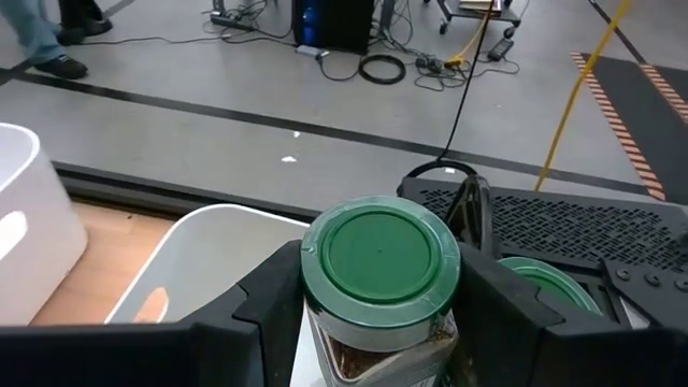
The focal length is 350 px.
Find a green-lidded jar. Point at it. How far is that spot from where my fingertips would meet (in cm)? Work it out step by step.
Where the fingertips would meet: pixel (379, 254), depth: about 10.9 cm
Green-lidded jar: pixel (381, 256), depth: about 9.3 cm
Forward = object depth - fingertip depth = 9.3 - 10.9 = -1.6 cm
Right of the fingertips: about -0.1 cm
Down from the fingertips: about -0.2 cm
Straight-line distance = sqrt(forward^2 + right^2 + down^2) = sqrt((-1.6)^2 + (-0.1)^2 + (-0.2)^2) = 1.6 cm
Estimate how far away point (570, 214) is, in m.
0.68
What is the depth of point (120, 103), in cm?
164.9
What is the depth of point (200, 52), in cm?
202.3
